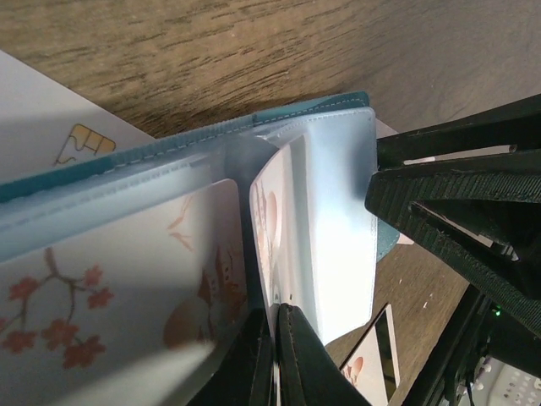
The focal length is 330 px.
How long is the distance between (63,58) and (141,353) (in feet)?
0.232

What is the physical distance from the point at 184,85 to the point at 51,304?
0.058 metres

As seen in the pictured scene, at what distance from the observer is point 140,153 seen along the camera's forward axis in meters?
0.077

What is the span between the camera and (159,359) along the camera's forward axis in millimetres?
89

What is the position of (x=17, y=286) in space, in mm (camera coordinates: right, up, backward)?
(-52, -16, -66)

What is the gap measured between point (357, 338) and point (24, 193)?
0.533ft

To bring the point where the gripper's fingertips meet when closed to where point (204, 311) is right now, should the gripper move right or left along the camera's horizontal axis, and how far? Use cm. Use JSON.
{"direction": "left", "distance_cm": 2.1}

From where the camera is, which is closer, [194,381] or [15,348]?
[15,348]

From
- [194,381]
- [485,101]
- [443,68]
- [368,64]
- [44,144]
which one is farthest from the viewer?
[485,101]

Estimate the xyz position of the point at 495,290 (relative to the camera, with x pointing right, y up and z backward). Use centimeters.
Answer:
(7.5, -2.9, -11.1)

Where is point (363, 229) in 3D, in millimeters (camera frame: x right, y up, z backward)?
(36, -9, -133)

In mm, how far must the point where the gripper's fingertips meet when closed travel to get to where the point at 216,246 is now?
29

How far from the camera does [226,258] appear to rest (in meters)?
0.098

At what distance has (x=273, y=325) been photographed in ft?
0.281

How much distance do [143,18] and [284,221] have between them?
6.7cm

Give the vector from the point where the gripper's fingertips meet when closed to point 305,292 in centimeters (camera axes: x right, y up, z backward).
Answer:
(1.1, 0.3, -2.6)

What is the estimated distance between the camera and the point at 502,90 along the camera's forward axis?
0.275 meters

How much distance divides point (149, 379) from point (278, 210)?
60mm

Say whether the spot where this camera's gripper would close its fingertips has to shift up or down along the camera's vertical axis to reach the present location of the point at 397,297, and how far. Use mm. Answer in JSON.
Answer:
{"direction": "down", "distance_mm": 21}

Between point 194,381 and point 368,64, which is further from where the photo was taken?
point 368,64

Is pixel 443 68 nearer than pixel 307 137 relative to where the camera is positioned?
No

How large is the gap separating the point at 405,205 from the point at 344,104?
42 millimetres

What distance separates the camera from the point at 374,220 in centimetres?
13.5

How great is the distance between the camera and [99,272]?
0.250ft

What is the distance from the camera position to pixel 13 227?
6.4cm

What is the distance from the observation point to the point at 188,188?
8.7 centimetres

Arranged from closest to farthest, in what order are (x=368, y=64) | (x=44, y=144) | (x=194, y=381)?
(x=44, y=144) < (x=194, y=381) < (x=368, y=64)
